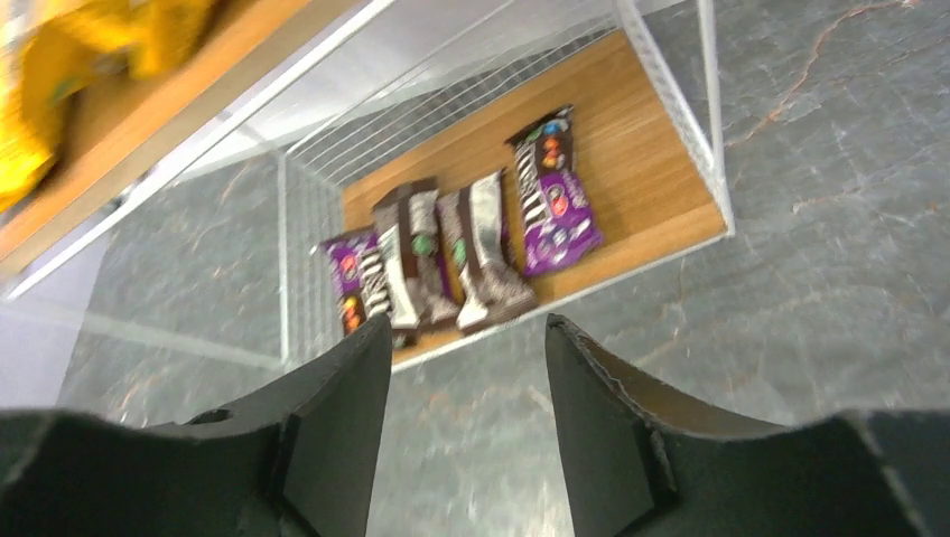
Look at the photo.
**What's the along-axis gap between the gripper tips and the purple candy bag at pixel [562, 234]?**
Still 13.4cm.

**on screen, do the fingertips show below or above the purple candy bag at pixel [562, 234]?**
In the picture, the fingertips are below the purple candy bag at pixel [562, 234].

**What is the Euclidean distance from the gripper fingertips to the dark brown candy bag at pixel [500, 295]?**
roughly 17.5cm

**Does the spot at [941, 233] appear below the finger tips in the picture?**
No.

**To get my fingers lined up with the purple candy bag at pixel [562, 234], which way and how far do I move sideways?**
From here, 6.0cm right.

